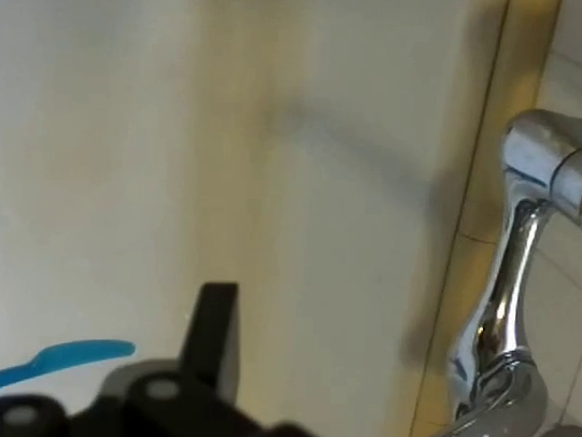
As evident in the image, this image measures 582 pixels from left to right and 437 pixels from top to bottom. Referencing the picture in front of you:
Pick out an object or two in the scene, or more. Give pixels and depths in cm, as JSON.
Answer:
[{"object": "chrome faucet pipe", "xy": [501, 298], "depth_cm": 33.6}, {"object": "blue knife", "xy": [20, 374], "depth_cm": 63.2}]

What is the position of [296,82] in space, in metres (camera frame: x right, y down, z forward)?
(0.004, -0.101, 0.587)

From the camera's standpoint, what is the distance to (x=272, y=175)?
625 millimetres

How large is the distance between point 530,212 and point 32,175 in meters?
0.378

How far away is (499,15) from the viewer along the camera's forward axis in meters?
0.445

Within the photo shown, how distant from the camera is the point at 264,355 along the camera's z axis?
69.9 cm

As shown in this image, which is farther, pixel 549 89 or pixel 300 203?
pixel 300 203

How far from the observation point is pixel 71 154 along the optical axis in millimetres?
567

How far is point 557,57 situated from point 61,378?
17.86 inches

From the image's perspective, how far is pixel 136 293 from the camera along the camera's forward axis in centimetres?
63.8

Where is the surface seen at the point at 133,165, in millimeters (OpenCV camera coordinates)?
(-116, -39, 587)

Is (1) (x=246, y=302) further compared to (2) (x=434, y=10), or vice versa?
(1) (x=246, y=302)

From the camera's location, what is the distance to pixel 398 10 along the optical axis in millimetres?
489

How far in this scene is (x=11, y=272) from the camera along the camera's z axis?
59.3 centimetres

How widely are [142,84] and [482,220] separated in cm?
25.5

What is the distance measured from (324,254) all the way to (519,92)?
0.206 metres

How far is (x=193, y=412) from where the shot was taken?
0.359 ft

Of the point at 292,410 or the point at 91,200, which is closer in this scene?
the point at 91,200
